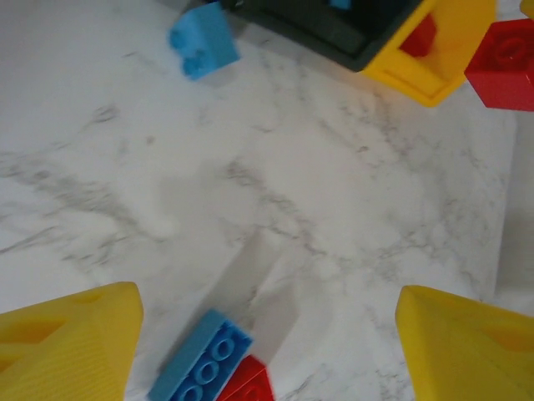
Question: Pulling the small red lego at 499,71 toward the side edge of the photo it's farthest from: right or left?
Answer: left

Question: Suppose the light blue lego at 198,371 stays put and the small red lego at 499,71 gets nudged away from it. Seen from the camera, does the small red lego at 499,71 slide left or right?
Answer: right

